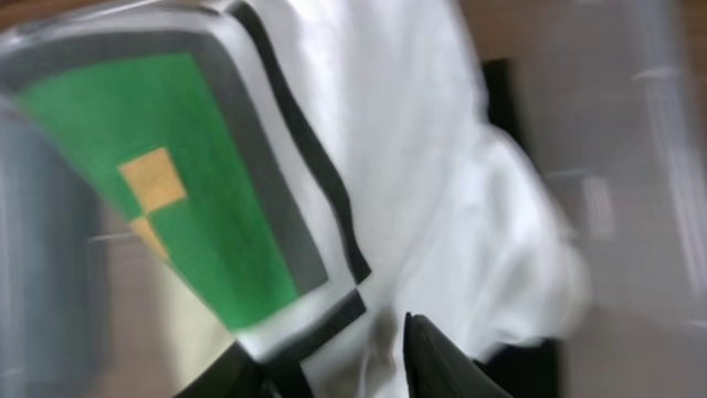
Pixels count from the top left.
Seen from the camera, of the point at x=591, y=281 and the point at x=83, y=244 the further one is the point at x=83, y=244.
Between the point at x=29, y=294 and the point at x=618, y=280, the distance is 43 cm.
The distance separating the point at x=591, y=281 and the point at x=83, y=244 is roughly 40 cm.
